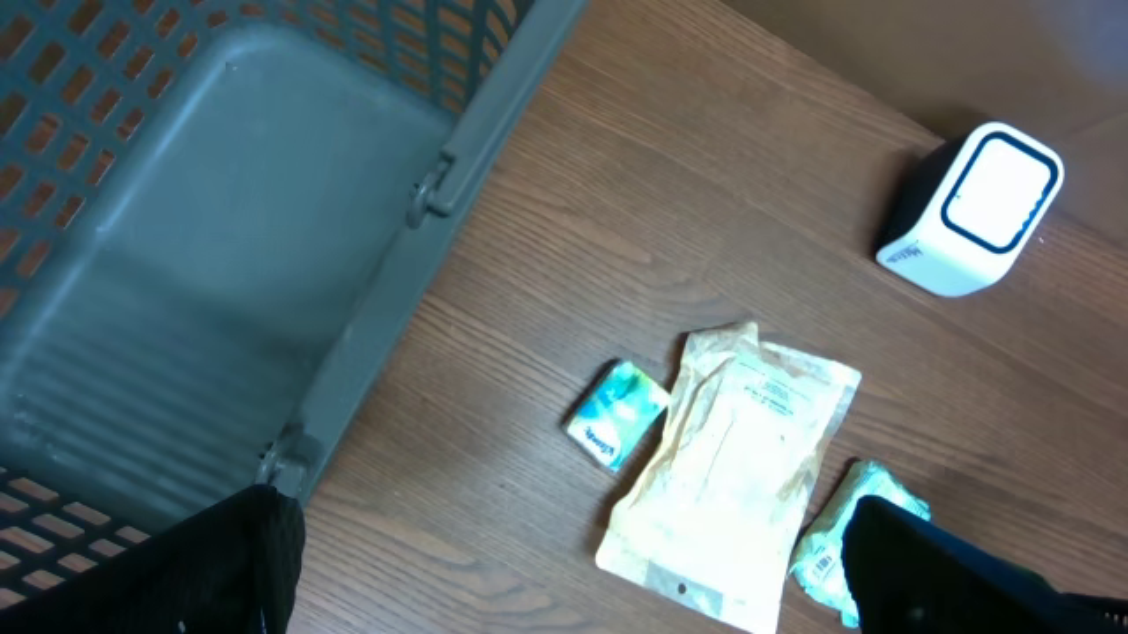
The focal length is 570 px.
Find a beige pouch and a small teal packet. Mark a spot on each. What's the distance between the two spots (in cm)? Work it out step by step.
Beige pouch: at (707, 518), depth ~ 43.6 cm
Small teal packet: at (624, 404), depth ~ 44.0 cm
Difference in the image plane ~ 10.8 cm
Depth difference = 44.0 - 43.6 = 0.4 cm
Distance = sqrt(difference in the image plane**2 + depth difference**2) = sqrt(10.8**2 + 0.4**2) = 10.8 cm
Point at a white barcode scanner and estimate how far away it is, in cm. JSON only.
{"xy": [984, 184], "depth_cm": 45.8}
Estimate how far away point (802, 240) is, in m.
0.513
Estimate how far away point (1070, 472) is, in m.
0.521
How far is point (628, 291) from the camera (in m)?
0.484
